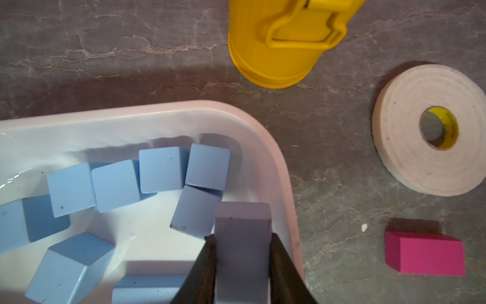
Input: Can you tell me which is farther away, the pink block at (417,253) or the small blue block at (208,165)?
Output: pink block
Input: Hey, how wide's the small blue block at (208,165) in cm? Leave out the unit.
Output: 2.9
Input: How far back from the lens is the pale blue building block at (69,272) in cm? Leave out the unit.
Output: 11.3
